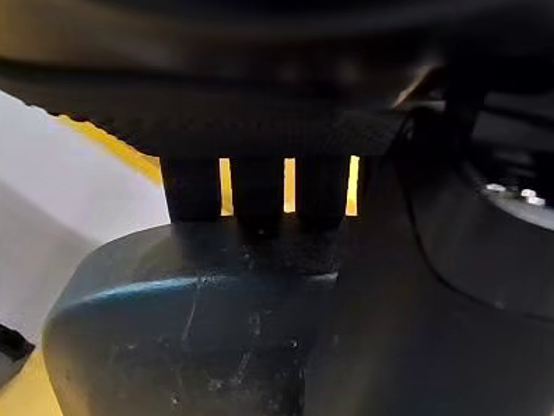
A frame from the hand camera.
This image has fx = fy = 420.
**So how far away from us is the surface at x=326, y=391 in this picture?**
0.079 metres.

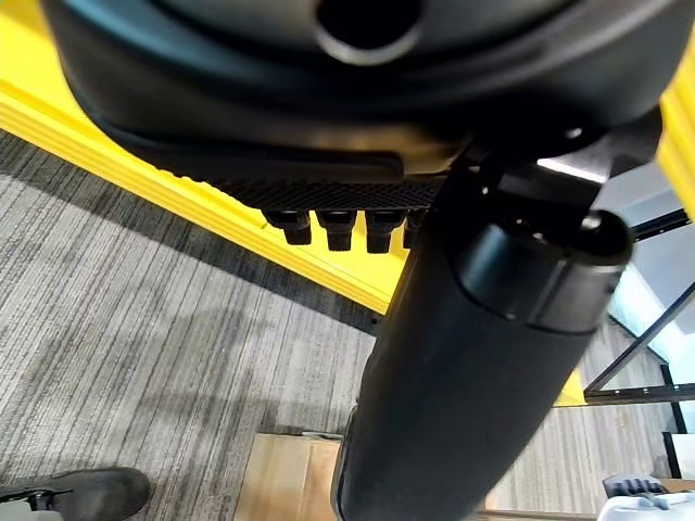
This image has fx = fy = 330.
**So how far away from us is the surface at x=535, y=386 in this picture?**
0.073 metres.

